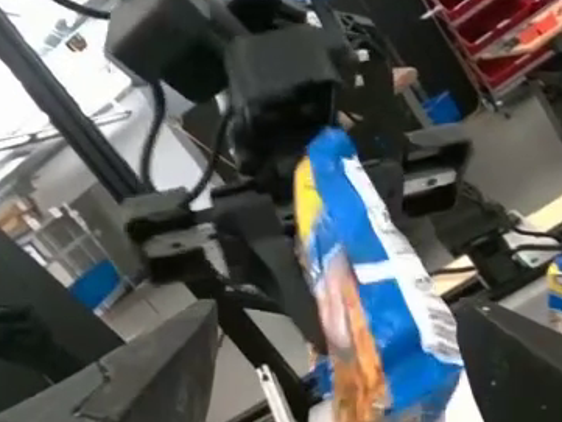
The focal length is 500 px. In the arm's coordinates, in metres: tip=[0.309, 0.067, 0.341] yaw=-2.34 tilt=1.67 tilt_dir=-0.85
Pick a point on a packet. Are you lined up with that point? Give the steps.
Packet: at (379, 323)
Spot straight below the gripper: (388, 381)
Error right in the picture: about 0.005 m
Error up in the picture: about 0.011 m
Picture right, in the arm's axes = (cos(yaw), sin(yaw)) = (cos(-2.34), sin(-2.34)) = (-0.696, -0.718)
Picture up, in the arm's axes = (-sin(yaw), cos(yaw)) = (0.718, -0.696)
Move = error right * picture right + error up * picture up = 0.005 * (-0.696, -0.718) + 0.011 * (0.718, -0.696) = (0.004, -0.011) m
Target = tip + move = (0.309, 0.067) + (0.004, -0.011) = (0.313, 0.056) m
Distance to move = sqrt(0.004^2 + (-0.011)^2) = 0.012 m
Lined up (within 0.02 m)? 0.012 < 0.02, so yes
